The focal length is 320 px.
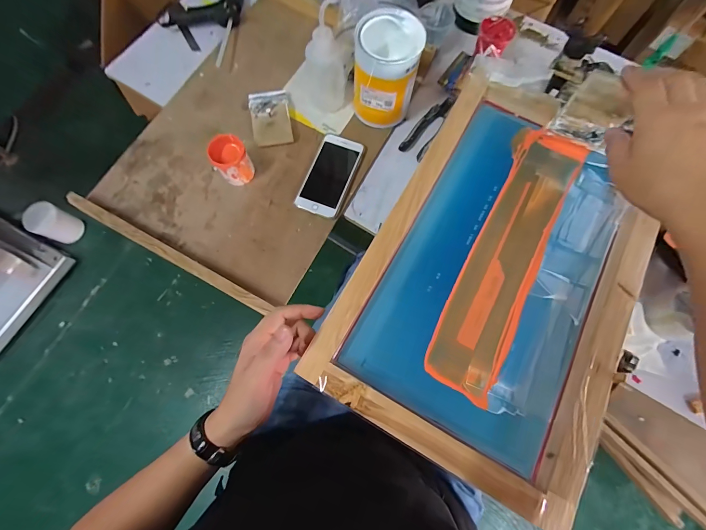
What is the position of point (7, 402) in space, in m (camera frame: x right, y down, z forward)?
(-1.119, 0.445, 1.030)

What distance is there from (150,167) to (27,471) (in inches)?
46.07

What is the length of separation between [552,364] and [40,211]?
1.495 meters

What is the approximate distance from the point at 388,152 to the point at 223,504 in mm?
581

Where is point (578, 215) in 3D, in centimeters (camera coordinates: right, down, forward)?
(30.3, -6.6, 42.7)

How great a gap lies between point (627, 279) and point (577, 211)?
10.7 centimetres

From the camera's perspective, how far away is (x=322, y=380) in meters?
0.338

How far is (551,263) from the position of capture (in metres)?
0.407

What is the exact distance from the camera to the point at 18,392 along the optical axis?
1.046 metres

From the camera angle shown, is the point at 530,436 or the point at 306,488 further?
the point at 306,488

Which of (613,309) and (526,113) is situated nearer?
(613,309)

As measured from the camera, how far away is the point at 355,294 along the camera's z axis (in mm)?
366

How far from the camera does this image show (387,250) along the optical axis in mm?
386

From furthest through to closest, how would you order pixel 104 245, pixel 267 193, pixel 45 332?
pixel 104 245, pixel 45 332, pixel 267 193

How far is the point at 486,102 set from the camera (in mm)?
482

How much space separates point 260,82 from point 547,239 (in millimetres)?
602

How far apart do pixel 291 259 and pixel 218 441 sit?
28.2 cm

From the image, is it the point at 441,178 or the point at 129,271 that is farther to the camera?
the point at 129,271

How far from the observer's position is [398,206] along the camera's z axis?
0.401 m

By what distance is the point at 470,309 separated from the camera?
389mm

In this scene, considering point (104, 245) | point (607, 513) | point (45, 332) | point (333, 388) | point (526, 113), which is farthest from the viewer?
point (104, 245)

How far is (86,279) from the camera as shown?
116.8 centimetres

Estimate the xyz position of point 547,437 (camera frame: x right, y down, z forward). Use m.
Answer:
(0.209, 0.186, 0.342)
